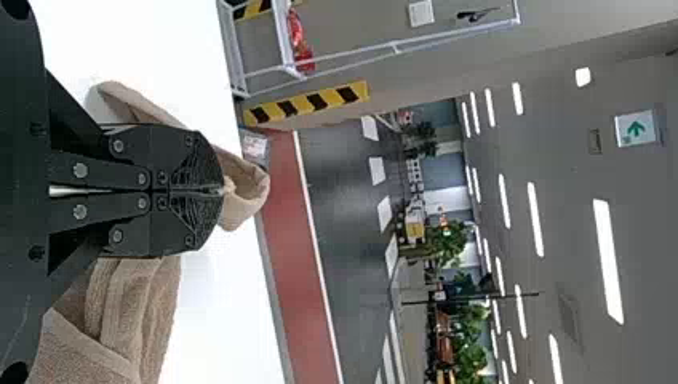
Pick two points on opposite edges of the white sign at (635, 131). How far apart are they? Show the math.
True size: about 21.5 cm
Edge pixels: (633, 114), (638, 144)
Size in pixels = sqrt((638 - 633)^2 + (144 - 114)^2) = 30 px
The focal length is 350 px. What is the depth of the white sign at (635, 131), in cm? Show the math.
Distance from the camera = focal length * true size / size in pixels = 350 * 21.5 / 30 = 250.8 cm
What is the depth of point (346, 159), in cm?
483.3
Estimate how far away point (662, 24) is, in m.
1.621
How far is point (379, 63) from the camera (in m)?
1.903
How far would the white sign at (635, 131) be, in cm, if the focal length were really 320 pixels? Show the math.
Distance from the camera = focal length * true size / size in pixels = 320 * 21.5 / 30 = 229.3 cm
